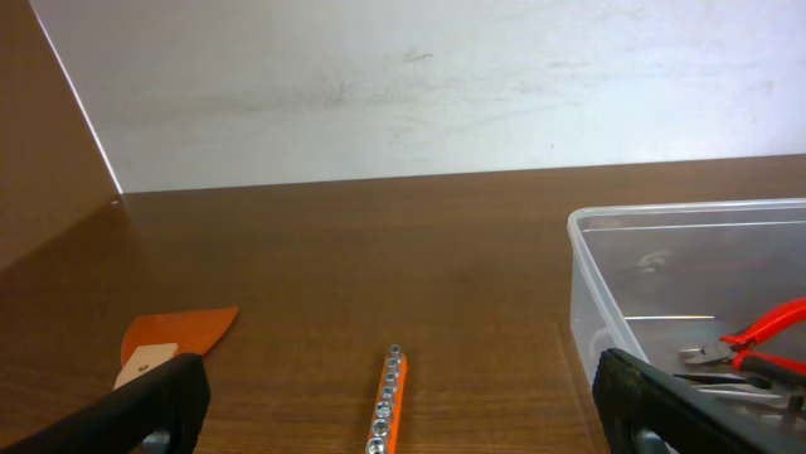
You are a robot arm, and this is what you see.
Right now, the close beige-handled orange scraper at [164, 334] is 0.35 m from the gripper tips.
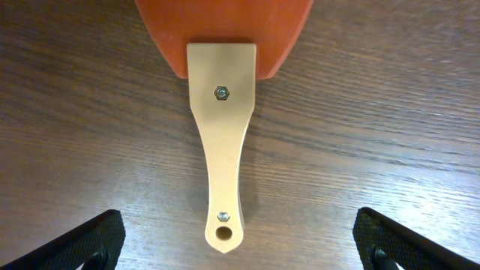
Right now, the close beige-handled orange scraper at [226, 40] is 0.08 m from the gripper tips.
